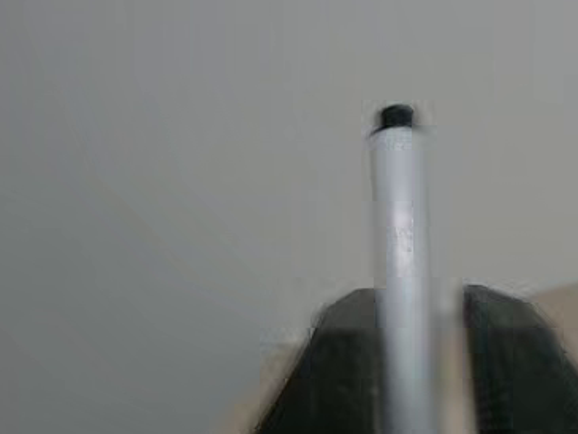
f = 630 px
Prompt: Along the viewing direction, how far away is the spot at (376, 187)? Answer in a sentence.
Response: It's about 98 millimeters away.

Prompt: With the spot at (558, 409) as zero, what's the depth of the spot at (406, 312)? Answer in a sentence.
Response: The spot at (406, 312) is farther by 24 millimeters.

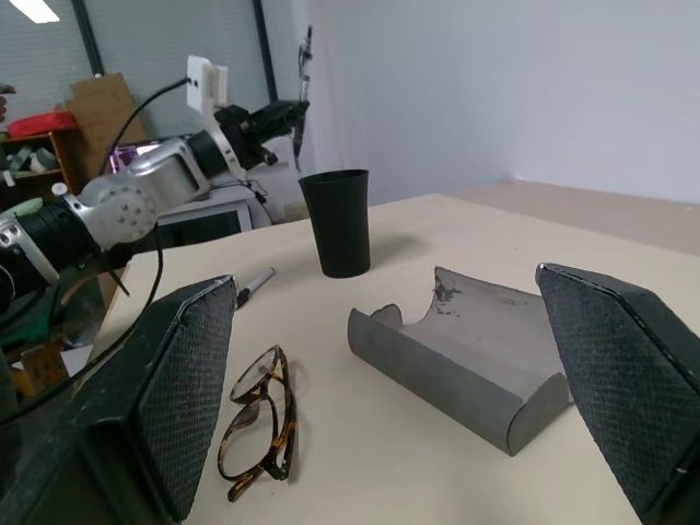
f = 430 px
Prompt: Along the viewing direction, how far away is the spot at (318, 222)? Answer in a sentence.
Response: It's about 490 millimeters away.

